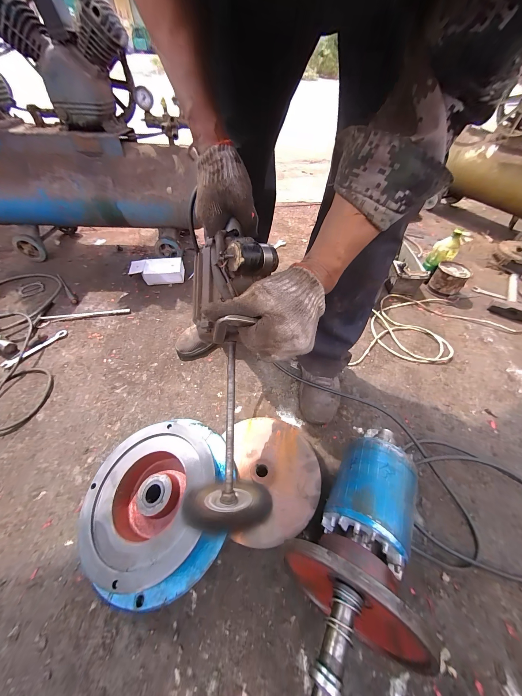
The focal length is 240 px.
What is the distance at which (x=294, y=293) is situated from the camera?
260 mm

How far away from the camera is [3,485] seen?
1.677 ft

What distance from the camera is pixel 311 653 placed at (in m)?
0.362

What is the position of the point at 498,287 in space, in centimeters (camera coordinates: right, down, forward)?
(109.8, -27.8, 109.9)

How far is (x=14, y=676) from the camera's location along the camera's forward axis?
35.0 centimetres

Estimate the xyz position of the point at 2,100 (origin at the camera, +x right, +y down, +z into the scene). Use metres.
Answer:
(-0.851, -0.813, 0.780)

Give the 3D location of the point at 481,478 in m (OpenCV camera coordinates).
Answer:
(0.494, 0.293, 0.532)

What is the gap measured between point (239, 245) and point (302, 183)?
2.325 m

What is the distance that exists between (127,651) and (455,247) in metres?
1.436

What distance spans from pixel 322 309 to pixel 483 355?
2.697 feet

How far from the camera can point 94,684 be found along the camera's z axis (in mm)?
345

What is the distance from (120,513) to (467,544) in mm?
662

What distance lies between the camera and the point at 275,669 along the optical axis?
355 mm

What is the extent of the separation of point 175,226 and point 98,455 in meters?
0.930

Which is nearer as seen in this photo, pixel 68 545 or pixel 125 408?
pixel 68 545

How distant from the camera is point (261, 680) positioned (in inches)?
13.69

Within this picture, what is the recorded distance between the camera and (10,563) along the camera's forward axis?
43.2 centimetres

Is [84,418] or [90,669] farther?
[84,418]

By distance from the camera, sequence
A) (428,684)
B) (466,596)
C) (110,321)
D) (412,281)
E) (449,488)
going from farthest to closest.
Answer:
(412,281)
(110,321)
(449,488)
(466,596)
(428,684)

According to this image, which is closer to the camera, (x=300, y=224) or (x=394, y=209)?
(x=394, y=209)

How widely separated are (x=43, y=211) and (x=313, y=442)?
4.420 feet

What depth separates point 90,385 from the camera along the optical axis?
0.675 meters

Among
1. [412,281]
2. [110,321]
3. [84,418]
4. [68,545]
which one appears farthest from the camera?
[412,281]
